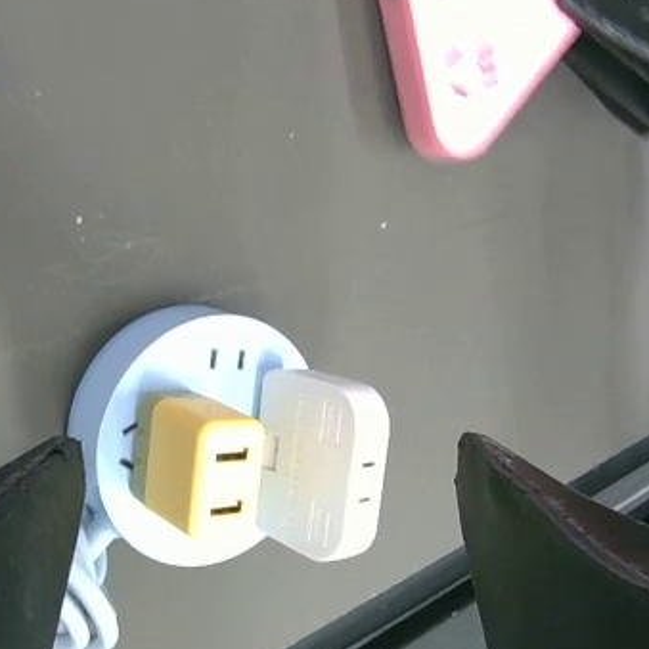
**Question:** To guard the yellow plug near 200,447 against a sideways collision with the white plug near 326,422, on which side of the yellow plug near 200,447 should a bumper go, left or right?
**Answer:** right

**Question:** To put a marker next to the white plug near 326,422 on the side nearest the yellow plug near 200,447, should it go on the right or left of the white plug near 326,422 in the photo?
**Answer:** left

